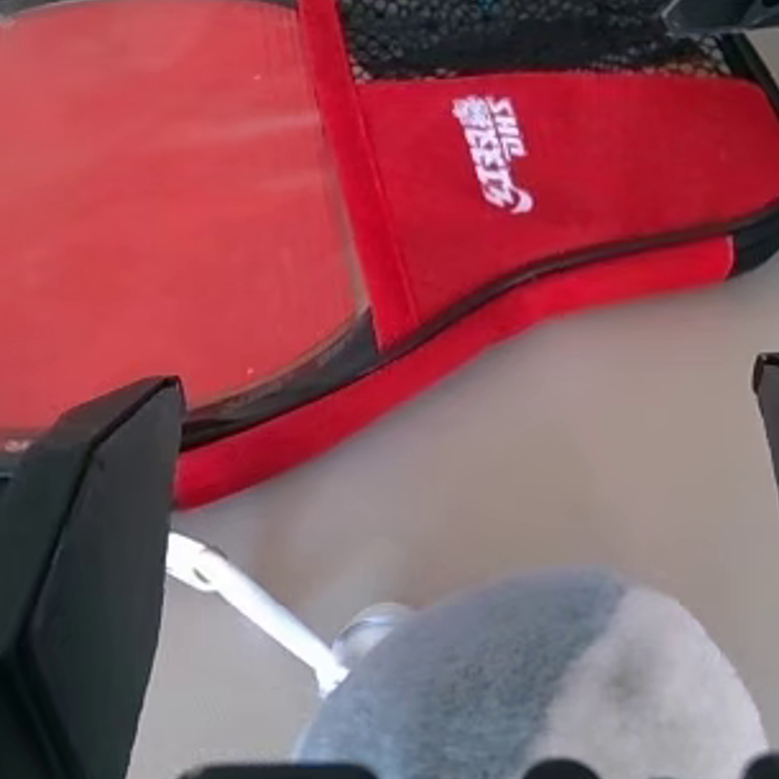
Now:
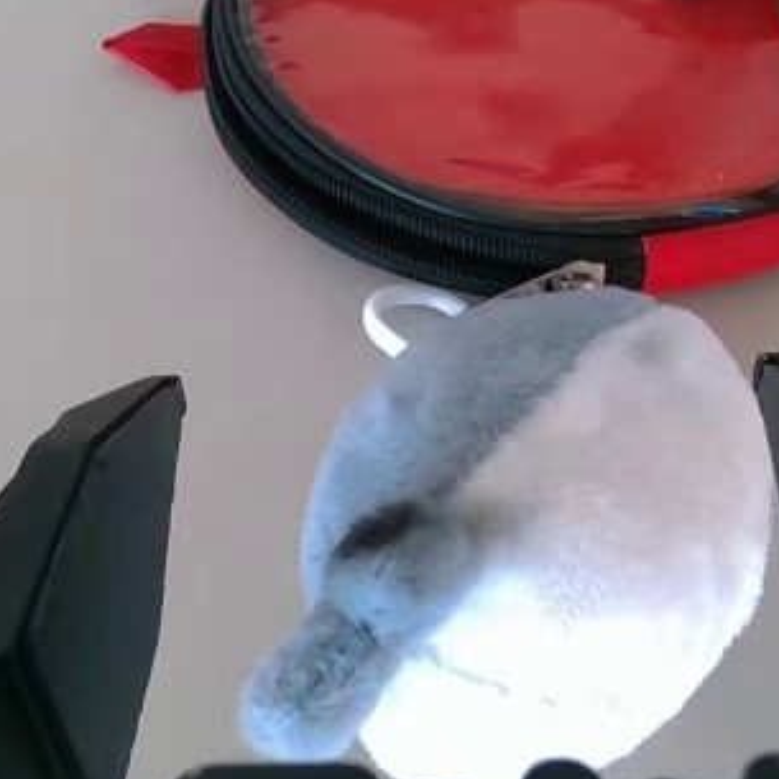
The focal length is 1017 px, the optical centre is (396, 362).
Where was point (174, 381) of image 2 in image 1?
on the gripper
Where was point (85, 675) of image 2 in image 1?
on the gripper
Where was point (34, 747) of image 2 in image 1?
on the gripper
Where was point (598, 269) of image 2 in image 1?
hidden
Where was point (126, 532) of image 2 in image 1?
on the gripper
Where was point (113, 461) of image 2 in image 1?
on the gripper
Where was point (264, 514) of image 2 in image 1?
out of view
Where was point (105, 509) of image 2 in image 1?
on the gripper
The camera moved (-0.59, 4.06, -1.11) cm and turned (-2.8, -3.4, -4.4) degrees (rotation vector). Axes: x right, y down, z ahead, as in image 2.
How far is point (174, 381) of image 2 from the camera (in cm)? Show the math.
In image 1: it moves with the camera, so can't triangulate
Depth by eye ≈ 12.7 cm
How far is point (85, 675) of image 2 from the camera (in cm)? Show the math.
In image 1: it moves with the camera, so can't triangulate
Depth by eye ≈ 8.9 cm
